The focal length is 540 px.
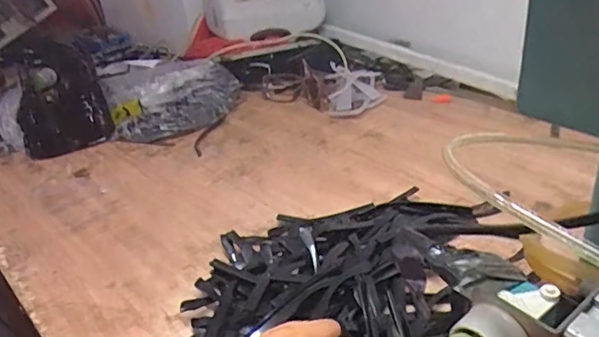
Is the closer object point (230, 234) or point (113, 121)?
point (230, 234)

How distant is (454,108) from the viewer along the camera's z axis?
1106 millimetres

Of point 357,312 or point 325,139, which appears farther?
point 325,139

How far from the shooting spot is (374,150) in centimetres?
96.2

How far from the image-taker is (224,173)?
93.4 cm

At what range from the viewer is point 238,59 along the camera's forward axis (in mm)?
1238

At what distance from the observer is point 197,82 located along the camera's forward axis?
1.190 metres

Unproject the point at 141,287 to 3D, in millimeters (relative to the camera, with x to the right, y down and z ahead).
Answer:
(-199, 150, 681)

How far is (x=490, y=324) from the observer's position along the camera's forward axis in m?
0.179

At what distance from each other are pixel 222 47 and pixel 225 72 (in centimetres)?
5.5

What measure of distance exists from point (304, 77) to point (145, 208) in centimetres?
53.3

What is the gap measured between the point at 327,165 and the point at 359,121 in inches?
7.12

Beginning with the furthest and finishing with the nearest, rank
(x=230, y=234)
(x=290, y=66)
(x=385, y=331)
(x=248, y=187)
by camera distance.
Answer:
(x=290, y=66)
(x=248, y=187)
(x=230, y=234)
(x=385, y=331)

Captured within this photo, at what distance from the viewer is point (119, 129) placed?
1.059m

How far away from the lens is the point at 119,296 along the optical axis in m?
0.657

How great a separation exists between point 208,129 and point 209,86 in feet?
0.559

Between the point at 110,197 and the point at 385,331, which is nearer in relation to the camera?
the point at 385,331

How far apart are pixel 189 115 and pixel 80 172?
23.9 cm

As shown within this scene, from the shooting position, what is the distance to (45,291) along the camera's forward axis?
2.217 feet

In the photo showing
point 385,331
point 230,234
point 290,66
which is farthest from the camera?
point 290,66

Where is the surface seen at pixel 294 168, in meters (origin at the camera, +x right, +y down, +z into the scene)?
(-0.009, -0.001, 0.930)

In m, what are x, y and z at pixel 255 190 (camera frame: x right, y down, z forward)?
(-0.070, 0.035, 0.871)

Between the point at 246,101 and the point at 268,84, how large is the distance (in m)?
0.080
